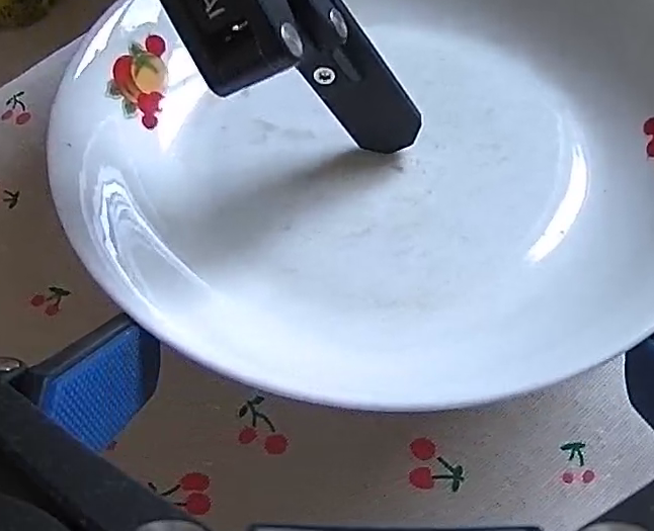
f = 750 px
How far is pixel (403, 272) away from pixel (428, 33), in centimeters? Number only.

7.2

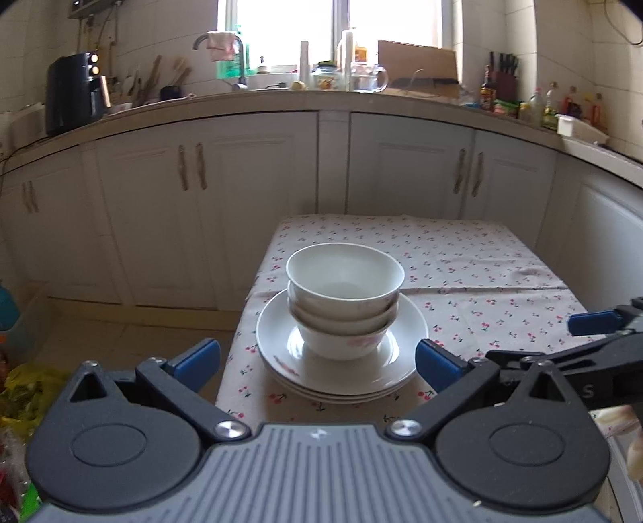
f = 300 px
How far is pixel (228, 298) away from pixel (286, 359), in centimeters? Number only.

82.3

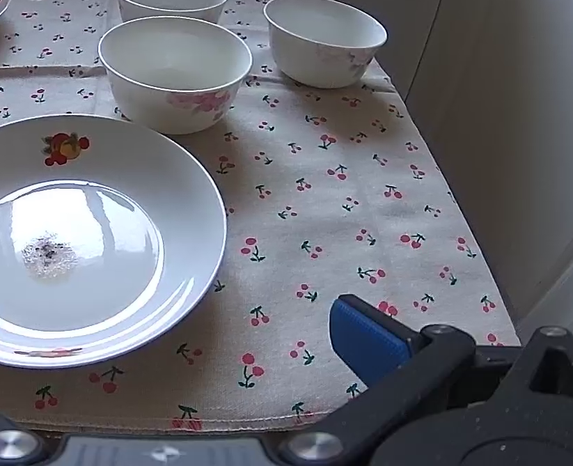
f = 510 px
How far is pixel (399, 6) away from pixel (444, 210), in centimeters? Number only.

73.1

